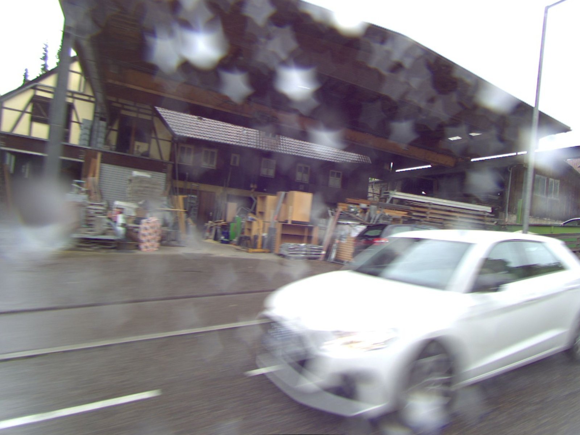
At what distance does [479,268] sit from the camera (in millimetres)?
3588

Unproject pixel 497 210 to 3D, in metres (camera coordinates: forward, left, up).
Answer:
(20.76, -12.34, 0.42)

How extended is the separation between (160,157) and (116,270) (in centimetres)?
1498

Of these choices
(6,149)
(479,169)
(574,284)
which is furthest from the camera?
(479,169)

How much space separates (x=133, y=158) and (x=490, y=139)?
21.3 m

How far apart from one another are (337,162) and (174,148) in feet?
38.1

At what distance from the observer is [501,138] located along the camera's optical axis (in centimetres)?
2092

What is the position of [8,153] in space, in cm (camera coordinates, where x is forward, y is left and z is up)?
(2086, 1587, 346)

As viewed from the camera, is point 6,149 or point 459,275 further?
point 6,149

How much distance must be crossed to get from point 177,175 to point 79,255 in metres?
16.2

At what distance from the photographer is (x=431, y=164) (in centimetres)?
2535

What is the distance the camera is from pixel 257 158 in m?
25.4

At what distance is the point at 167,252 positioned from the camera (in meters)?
10.1

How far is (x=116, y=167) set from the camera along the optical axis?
20170 millimetres

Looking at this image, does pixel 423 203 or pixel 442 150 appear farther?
pixel 442 150

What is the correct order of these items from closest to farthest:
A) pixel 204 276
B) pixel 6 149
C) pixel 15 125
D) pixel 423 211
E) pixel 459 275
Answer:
pixel 459 275
pixel 204 276
pixel 423 211
pixel 15 125
pixel 6 149

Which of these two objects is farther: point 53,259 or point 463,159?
point 463,159

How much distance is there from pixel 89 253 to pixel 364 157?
22.2m

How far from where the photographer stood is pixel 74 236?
32.4 ft

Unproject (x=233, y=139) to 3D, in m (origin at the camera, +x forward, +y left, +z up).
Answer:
(24.87, 3.91, 5.20)

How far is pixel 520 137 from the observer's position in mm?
19145

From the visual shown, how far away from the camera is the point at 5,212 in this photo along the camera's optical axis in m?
18.7

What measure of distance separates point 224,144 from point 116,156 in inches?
282
